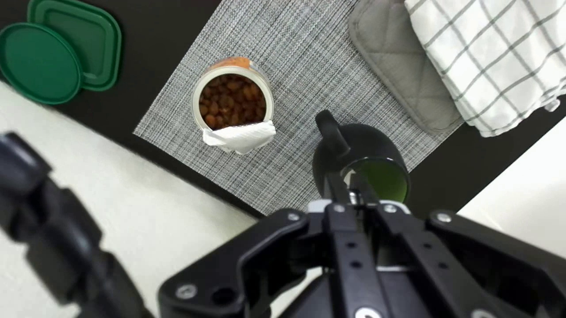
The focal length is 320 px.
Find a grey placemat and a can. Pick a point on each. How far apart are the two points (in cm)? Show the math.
Grey placemat: pixel (288, 33), depth ≈ 36.7 cm
Can: pixel (239, 65), depth ≈ 32.7 cm
Gap in the image plane ≈ 6.9 cm
Depth gap = 36.7 - 32.7 = 4.0 cm
Straight-line distance = √(gap in the image plane² + depth gap²) = √(6.9² + 4.0²) = 8.0 cm
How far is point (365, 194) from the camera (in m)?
0.14
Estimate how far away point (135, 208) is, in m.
0.36
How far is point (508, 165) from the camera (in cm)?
46.6
